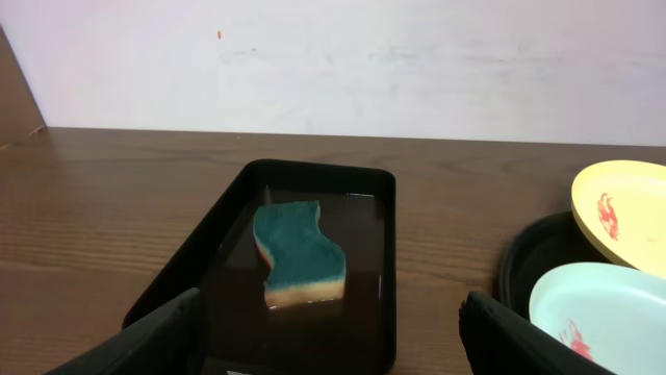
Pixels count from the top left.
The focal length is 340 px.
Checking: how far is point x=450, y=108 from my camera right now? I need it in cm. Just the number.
57.8
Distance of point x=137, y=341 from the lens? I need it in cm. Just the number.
6.4
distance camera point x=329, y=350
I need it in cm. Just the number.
25.7
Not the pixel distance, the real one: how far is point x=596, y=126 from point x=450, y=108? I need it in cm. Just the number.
26.6
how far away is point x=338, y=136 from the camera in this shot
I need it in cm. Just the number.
60.2
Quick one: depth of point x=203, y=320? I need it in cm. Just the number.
9.4
